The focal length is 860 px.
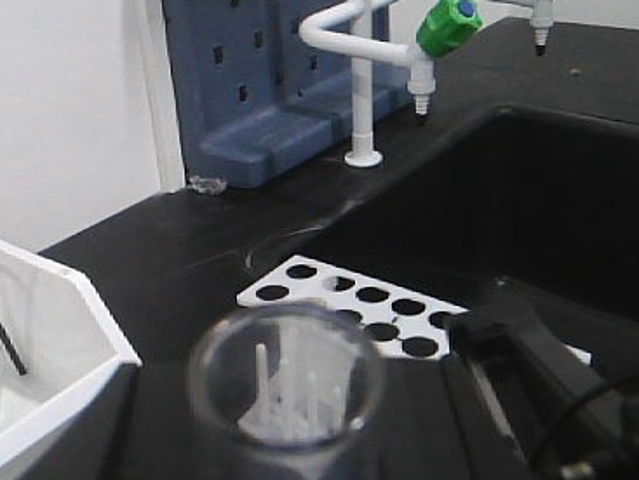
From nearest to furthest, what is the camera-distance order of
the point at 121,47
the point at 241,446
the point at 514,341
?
1. the point at 241,446
2. the point at 514,341
3. the point at 121,47

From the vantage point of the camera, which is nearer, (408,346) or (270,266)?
(408,346)

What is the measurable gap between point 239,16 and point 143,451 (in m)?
0.916

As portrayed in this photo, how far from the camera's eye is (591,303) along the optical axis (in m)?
1.120

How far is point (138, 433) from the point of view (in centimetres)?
10.0

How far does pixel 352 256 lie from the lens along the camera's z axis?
93.3 centimetres

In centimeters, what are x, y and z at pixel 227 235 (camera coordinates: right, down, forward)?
(-9.4, -0.4, 87.6)

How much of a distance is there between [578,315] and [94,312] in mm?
683

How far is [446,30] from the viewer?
72.4 centimetres

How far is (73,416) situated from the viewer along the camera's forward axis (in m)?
0.557

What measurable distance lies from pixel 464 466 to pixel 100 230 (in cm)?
84.4

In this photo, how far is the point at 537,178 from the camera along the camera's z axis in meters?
1.120

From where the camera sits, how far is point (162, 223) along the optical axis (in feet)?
2.972

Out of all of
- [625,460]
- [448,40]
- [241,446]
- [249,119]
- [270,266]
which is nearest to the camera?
[241,446]

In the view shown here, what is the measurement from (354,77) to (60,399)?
548mm

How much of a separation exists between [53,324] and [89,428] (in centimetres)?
56.0

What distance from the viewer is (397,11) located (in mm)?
1263

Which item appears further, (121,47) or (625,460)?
(121,47)

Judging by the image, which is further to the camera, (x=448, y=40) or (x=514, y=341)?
(x=448, y=40)

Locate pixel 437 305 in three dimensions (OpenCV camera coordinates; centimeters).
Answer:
(8.0, 4.4, 58.3)

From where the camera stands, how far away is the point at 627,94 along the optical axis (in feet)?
3.781

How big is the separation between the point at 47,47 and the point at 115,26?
8.4 centimetres

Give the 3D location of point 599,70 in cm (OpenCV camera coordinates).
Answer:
(40.5, -24.6, 125.0)
